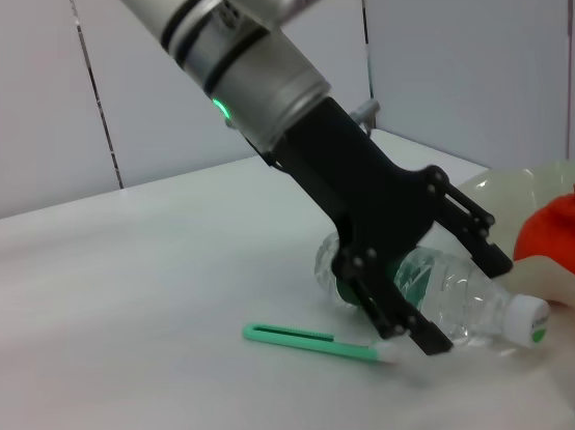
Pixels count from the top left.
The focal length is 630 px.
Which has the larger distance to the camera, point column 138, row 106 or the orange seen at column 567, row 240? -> point column 138, row 106
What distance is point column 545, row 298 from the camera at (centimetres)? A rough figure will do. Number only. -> 47
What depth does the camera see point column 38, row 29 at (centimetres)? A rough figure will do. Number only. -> 80
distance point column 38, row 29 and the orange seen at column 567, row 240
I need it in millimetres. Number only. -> 666
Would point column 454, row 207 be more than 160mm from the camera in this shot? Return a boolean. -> True
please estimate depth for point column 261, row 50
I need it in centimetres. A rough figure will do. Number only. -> 34
